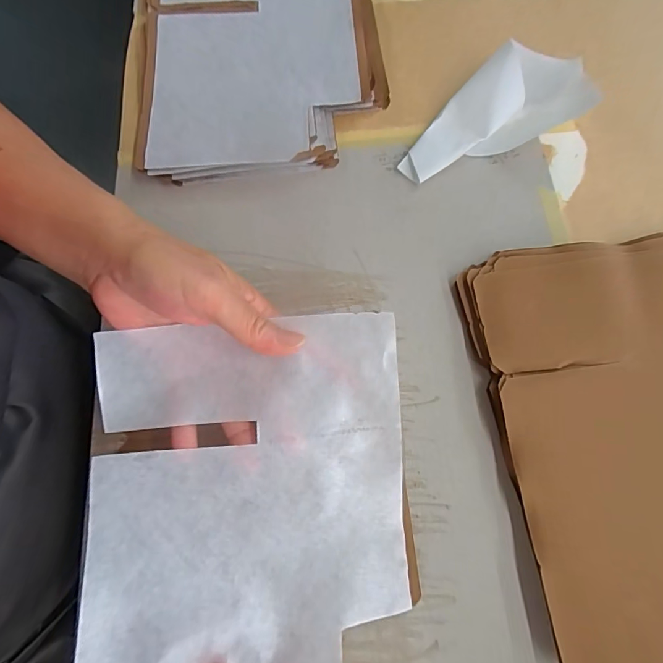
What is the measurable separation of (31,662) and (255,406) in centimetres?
29.4

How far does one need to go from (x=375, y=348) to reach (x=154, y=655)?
19.4cm

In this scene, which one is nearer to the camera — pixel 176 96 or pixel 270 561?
pixel 270 561

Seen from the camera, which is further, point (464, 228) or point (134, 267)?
point (464, 228)

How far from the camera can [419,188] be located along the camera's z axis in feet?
1.07

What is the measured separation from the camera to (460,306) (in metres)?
0.30

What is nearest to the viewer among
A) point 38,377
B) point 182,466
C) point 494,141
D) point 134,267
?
point 134,267

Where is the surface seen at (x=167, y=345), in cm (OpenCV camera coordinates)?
(-9.8, 0.8, 25.3)

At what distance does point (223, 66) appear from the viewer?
35.2 cm

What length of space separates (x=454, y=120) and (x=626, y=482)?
0.30 m

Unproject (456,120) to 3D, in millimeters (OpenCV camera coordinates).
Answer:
(107, -181, 329)

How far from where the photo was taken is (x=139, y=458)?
0.24m

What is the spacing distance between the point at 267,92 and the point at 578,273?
291 mm

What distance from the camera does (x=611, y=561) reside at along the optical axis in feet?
0.79

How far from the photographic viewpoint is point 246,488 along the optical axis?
0.819 feet

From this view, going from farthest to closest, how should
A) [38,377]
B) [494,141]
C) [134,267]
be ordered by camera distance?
[494,141] → [38,377] → [134,267]

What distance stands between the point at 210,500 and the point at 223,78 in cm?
33.6

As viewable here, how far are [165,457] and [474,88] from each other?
36.3 centimetres

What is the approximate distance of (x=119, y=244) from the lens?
226 mm

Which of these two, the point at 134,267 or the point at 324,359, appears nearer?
the point at 134,267

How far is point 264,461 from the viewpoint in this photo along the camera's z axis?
24.8cm

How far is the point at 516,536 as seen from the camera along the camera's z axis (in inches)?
10.36

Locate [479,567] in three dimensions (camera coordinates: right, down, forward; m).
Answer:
(0.095, 0.149, 0.261)
